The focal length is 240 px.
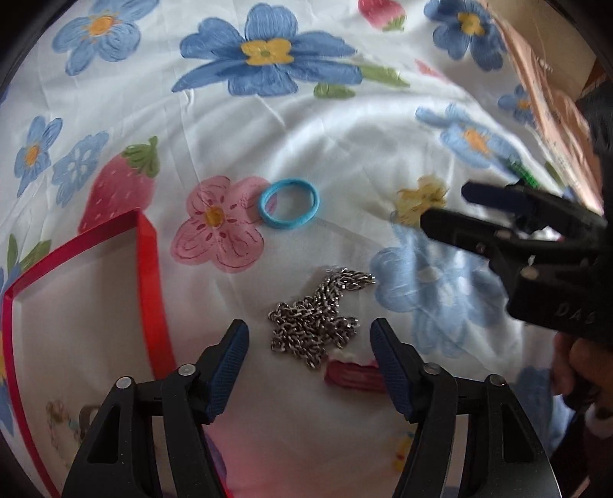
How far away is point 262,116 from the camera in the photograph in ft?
0.62

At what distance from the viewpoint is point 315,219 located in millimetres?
153

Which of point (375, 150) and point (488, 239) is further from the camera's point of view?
point (375, 150)

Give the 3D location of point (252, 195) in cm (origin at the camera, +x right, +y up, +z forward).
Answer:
(-4.0, 4.6, 15.7)

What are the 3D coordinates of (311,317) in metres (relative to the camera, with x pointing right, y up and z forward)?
(0.000, -0.031, 0.130)

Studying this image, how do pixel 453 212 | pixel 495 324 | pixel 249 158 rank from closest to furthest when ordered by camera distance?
pixel 453 212 < pixel 495 324 < pixel 249 158

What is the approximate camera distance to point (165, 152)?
0.567ft

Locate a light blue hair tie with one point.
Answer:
[289, 205]

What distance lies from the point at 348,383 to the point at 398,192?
133mm

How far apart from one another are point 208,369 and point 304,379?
2.20 inches

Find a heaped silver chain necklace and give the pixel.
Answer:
(314,318)

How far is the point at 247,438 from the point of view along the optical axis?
0.09m

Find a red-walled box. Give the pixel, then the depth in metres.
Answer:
[147,264], 0.106 metres

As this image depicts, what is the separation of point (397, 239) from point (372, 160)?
71 mm

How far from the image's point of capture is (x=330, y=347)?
12.1 centimetres

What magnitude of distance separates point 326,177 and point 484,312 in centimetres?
15.1

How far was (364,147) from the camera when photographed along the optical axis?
179mm

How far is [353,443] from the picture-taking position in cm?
9.5

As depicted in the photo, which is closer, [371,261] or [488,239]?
[488,239]

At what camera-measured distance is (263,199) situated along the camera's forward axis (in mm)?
153

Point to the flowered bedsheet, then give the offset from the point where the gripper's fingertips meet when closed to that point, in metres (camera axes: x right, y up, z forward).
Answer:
(306,126), offset (-0.003, 0.153, 0.051)
